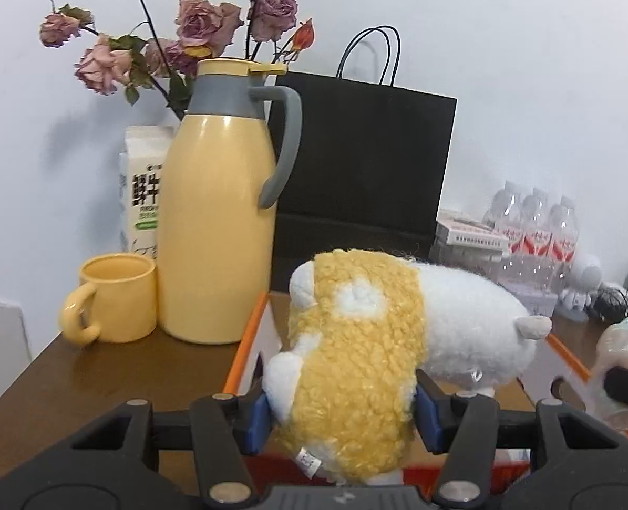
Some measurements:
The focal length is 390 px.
Question: Which is nearer to the camera, would you say: the spot seen at (246, 359) or the yellow-and-white plush toy seen at (391, 346)? Tell me briefly.
Answer: The yellow-and-white plush toy, it seems.

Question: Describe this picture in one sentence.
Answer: A black gripper holds a fluffy stuffed animal in front of a brown table crowded with household items against a pale wall.

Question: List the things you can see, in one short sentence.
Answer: There is a plush toy, a jug, a mug, a carton, flowers, a black paper bag, an open box and some plastic bottles.

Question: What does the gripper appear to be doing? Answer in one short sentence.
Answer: It is holding a soft toy above an open box, either lifting it out or putting it in.

